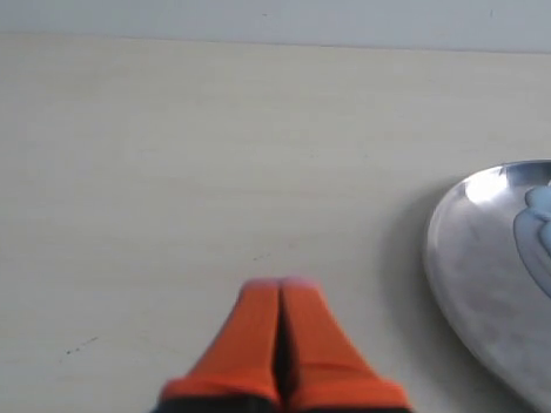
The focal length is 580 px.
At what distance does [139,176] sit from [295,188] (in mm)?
117

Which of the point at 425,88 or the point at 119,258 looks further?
the point at 425,88

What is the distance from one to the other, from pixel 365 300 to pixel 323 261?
3.9 cm

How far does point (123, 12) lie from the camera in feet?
1.99

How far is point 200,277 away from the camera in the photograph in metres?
0.35

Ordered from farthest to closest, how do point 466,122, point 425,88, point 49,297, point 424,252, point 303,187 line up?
point 425,88, point 466,122, point 303,187, point 424,252, point 49,297

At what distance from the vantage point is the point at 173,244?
0.38 metres

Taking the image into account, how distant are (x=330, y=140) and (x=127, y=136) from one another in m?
0.17

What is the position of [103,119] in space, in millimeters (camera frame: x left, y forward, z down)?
(147, 493, -75)

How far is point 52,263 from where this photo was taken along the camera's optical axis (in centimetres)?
35.9

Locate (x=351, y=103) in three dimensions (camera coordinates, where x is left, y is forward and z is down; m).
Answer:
(-0.071, 0.532, -0.096)

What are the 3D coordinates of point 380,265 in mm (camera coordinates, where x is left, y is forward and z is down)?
(-66, 370, 37)

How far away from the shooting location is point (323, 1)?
59.6cm

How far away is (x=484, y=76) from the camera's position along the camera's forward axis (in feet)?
1.93

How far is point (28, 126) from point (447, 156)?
1.129 feet

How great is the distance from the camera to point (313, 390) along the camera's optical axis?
80mm

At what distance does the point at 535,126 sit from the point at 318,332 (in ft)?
1.58

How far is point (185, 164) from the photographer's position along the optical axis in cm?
44.6

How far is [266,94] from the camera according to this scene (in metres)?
0.54

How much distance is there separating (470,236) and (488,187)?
0.06 meters

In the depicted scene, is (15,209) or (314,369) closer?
(314,369)

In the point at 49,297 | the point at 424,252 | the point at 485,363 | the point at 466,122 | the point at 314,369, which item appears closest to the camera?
the point at 314,369

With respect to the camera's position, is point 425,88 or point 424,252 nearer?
point 424,252
